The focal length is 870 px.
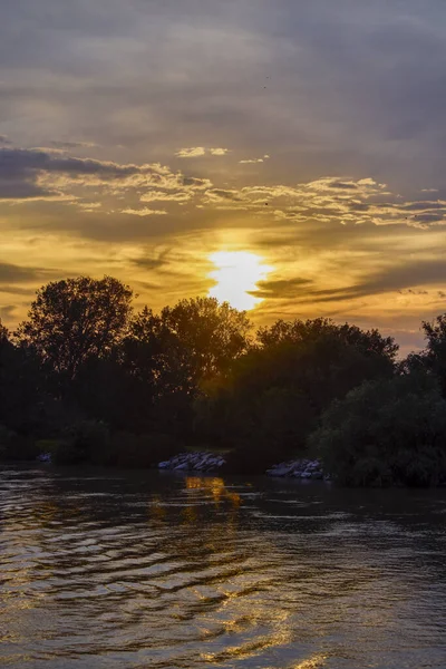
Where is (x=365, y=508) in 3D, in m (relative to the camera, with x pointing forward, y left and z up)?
(41.28, -6.75, -8.28)

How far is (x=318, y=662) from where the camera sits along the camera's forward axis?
14.3m

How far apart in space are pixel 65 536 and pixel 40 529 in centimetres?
271

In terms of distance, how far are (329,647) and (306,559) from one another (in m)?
10.5

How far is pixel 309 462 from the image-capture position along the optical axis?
71500 mm

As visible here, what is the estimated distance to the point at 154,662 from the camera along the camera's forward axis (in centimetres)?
1416

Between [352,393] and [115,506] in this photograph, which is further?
[352,393]

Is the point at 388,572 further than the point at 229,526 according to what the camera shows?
No

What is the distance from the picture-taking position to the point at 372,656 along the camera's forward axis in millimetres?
14648

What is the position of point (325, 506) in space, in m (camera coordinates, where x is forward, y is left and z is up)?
(42.72, -5.01, -8.46)

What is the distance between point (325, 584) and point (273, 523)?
14.5 m

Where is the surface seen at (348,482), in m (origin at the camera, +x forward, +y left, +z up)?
(56.00, -8.08, -9.51)

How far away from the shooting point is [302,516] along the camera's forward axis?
38094 mm

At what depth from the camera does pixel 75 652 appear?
14828 millimetres

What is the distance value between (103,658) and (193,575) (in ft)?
28.0

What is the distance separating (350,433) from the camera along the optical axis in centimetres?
5656

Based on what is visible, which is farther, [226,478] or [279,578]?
[226,478]

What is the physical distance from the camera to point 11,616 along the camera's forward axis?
58.6 feet

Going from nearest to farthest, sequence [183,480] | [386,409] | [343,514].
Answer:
[343,514] → [386,409] → [183,480]

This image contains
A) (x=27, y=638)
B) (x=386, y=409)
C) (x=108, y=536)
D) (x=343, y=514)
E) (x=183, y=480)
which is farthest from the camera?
(x=183, y=480)

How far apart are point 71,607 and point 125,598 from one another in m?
1.42

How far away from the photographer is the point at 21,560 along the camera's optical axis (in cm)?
2564

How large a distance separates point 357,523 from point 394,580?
44.1 feet
